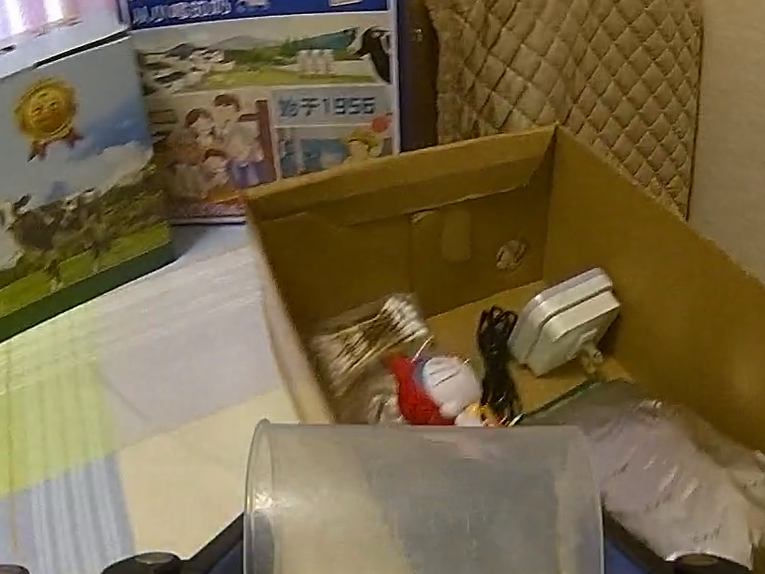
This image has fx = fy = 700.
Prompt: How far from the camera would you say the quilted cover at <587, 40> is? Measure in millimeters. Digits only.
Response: 687

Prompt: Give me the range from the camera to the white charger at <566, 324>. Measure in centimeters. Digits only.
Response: 40.5

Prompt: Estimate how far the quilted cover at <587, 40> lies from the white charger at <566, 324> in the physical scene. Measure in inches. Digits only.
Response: 17.2

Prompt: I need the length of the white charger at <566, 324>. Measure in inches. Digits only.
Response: 2.9

